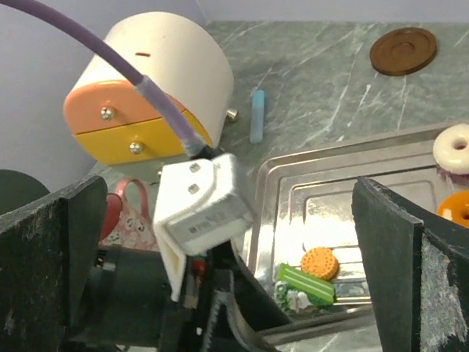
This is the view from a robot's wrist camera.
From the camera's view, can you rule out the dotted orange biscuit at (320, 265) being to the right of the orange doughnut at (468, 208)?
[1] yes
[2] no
[1]
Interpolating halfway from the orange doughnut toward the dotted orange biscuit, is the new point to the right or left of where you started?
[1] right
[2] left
[2]
